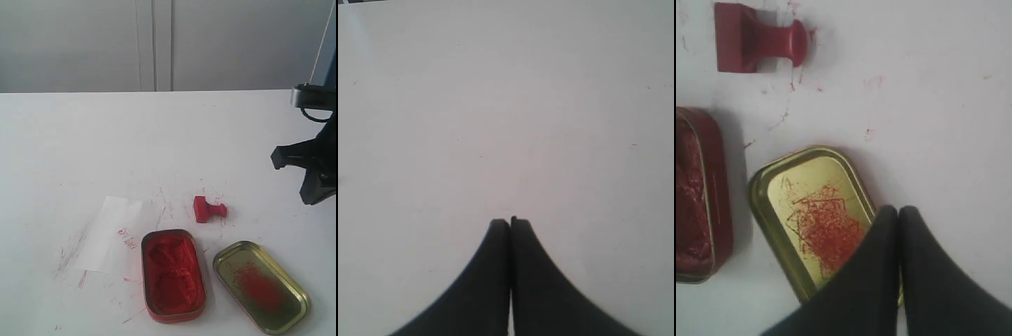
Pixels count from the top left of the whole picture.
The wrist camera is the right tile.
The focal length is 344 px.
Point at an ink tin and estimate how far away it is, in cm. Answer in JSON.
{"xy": [722, 210], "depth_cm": 25.3}
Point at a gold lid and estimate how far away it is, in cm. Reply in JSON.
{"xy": [803, 196], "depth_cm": 24.5}
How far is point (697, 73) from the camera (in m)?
0.245
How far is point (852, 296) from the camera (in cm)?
7.0
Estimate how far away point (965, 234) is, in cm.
23.2
